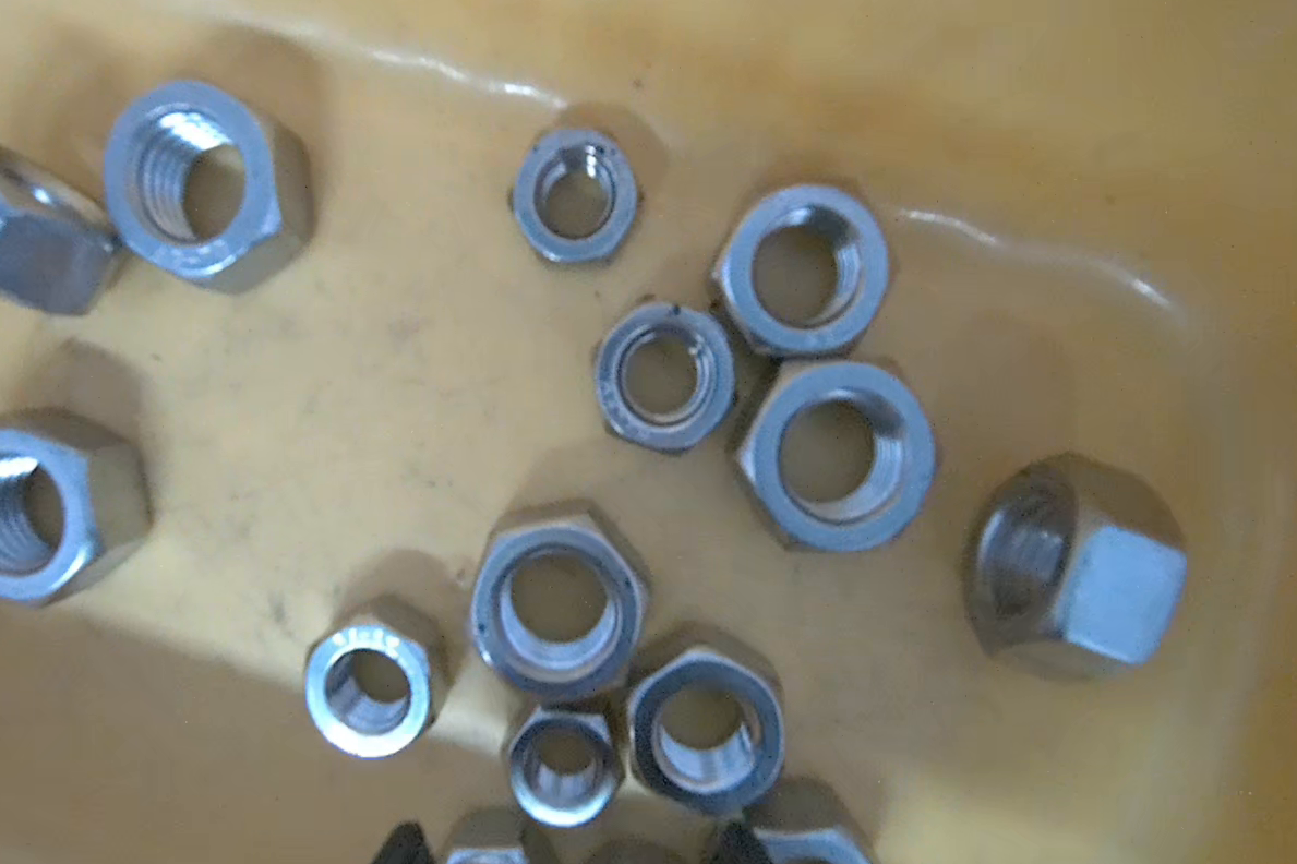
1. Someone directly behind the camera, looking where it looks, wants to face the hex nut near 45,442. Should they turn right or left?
left
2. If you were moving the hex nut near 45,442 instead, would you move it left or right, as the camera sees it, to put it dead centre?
right
